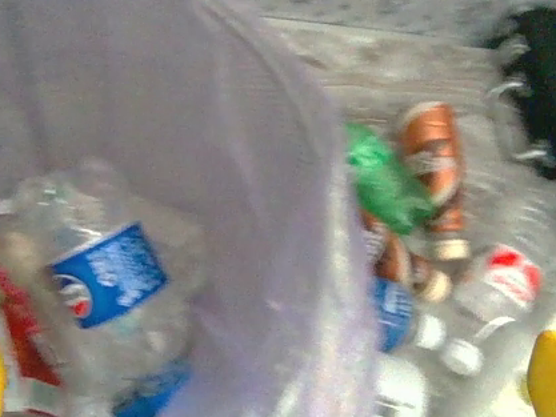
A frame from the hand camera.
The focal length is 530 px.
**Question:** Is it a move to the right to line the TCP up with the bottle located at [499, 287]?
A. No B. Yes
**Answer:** B. Yes

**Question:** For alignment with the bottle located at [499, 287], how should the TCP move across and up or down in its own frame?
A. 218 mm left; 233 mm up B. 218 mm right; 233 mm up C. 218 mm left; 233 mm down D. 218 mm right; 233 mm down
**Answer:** D. 218 mm right; 233 mm down

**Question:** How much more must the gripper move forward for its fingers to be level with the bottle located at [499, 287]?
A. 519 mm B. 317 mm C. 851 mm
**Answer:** B. 317 mm

